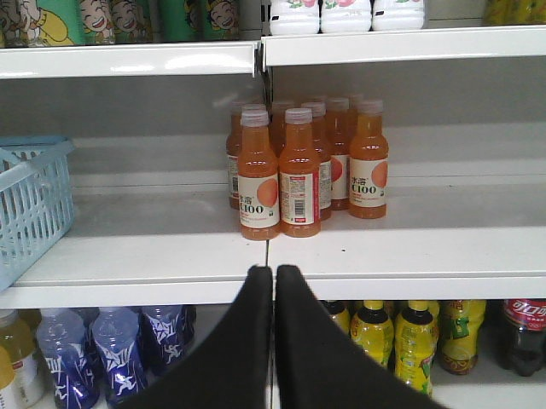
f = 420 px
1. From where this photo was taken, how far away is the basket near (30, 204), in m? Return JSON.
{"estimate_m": 0.596}
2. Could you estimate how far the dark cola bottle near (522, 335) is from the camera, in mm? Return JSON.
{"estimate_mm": 735}
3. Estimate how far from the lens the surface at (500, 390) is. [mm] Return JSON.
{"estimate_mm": 737}
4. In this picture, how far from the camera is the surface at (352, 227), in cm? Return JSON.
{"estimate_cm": 69.4}
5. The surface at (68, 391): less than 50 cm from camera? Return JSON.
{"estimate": false}
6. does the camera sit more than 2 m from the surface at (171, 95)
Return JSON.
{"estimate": false}
